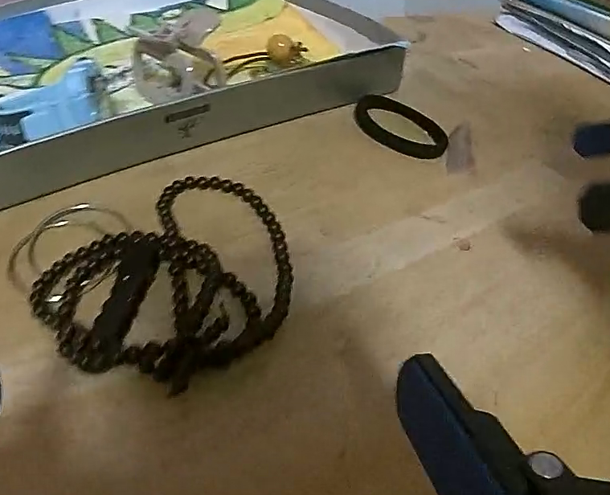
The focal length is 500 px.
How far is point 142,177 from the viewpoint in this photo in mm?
225

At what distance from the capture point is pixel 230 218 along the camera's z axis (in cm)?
21.2

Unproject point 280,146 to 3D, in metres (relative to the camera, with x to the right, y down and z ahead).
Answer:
(-0.012, -0.053, 0.257)

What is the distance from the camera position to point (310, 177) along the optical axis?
240 millimetres

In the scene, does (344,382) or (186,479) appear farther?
(344,382)

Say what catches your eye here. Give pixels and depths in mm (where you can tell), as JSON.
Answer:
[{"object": "yellow bead", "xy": [280, 47], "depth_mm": 295}, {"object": "grey tray", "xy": [272, 106], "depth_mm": 257}, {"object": "black ring bangle", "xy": [401, 130]}]

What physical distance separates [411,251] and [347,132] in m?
0.095

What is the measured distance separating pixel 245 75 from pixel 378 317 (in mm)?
196

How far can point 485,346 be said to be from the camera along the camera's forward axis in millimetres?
180

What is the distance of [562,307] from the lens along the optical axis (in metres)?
0.199

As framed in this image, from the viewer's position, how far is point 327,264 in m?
0.199

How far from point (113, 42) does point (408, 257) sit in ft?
0.928

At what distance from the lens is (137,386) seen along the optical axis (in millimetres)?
148

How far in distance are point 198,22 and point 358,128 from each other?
0.357 ft

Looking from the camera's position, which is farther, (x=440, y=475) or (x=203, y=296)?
(x=203, y=296)

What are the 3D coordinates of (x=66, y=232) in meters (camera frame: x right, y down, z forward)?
(-0.101, -0.006, 0.192)

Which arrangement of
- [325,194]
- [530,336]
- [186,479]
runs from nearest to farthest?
[186,479] < [530,336] < [325,194]

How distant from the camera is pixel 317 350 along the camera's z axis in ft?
0.555
